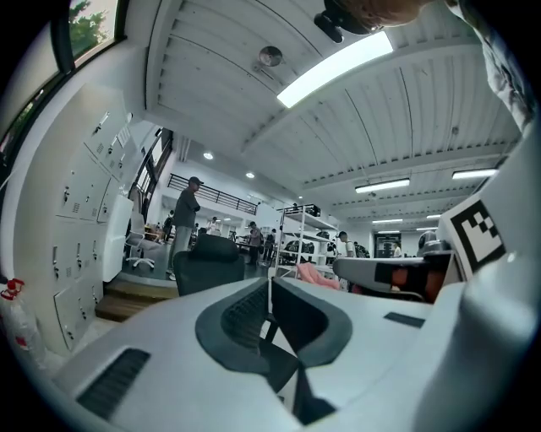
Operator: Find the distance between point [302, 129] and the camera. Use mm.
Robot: Roughly 1760 millimeters from the viewpoint.
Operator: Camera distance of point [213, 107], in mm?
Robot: The camera is 1509 millimeters from point [213, 107].
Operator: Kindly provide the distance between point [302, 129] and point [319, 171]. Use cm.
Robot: That's roughly 124.5 centimeters.
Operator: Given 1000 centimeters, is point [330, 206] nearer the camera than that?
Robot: Yes.
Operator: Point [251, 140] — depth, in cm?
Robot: It's about 207.4 centimeters away.
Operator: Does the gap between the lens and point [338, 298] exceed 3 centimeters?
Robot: Yes.
